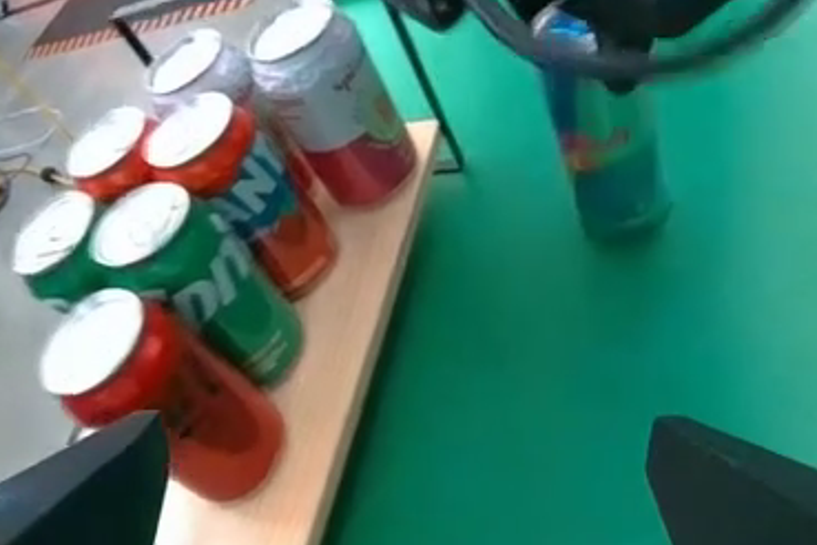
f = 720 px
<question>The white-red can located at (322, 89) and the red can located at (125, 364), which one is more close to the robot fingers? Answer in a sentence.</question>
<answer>Pretty sure it's the red can.</answer>
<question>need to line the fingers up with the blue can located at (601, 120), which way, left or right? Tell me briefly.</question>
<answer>Should be right.</answer>
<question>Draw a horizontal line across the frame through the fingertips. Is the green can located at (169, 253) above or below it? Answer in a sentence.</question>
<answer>In the frame, the green can located at (169, 253) is above the fingertips.</answer>
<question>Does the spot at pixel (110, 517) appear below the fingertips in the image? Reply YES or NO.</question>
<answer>YES.</answer>
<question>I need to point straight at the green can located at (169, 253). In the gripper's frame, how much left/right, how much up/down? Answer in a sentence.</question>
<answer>Go 9.4 cm to the left and 3.2 cm down.</answer>
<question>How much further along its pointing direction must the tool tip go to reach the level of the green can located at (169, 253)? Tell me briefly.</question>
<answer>Something like 23.3 cm.</answer>
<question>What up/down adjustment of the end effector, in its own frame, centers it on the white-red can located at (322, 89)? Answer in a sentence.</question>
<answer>You'd move 3.9 cm up.</answer>
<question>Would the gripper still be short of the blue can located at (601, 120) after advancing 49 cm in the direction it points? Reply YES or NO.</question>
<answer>NO</answer>
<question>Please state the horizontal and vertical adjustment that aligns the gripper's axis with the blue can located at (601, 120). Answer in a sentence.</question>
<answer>To line the gripper up with the blue can located at (601, 120) in its own frame, it should move 11.7 cm to the right and 2.7 cm up.</answer>
